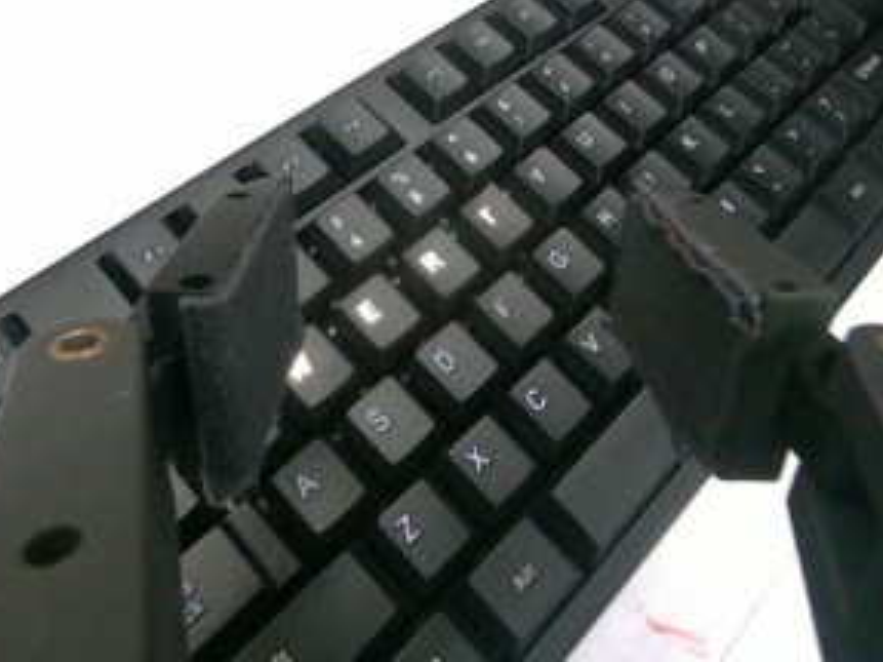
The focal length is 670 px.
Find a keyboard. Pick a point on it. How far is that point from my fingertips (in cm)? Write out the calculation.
Where the fingertips would meet: pixel (442, 263), depth: about 10.8 cm
Keyboard: pixel (767, 66), depth: about 19.6 cm
Ahead = object depth - fingertip depth = 19.6 - 10.8 = 8.8 cm
Right of the fingertips: about 10.0 cm
Down from the fingertips: about -6.2 cm
Distance = sqrt(ahead^2 + right^2 + down^2) = sqrt(8.8^2 + 10.0^2 + (-6.2)^2) = 14.7 cm
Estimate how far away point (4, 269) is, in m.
0.157
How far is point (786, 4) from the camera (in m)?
0.210
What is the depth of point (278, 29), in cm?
20.5
